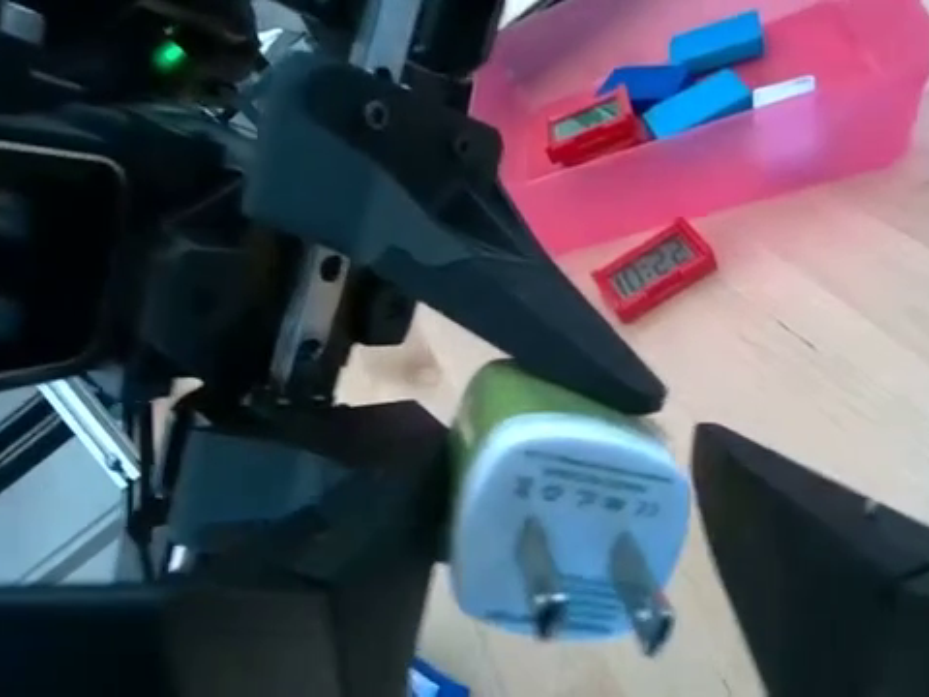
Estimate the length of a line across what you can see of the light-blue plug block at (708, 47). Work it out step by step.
Real size ≈ 6.1 cm
Edge pixels: (670, 60), (760, 31)
Apparent size = √((760 - 670)² + (60 - 31)²) = 95 px
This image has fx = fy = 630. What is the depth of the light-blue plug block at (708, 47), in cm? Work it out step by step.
Distance = focal length · real size / apparent size = 630 · 6.1 / 95 = 40.5 cm
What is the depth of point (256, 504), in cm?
12.0
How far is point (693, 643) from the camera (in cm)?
25.2
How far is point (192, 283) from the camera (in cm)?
11.8
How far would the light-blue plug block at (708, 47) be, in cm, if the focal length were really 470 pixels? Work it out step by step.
Distance = focal length · real size / apparent size = 470 · 6.1 / 95 = 30.2 cm
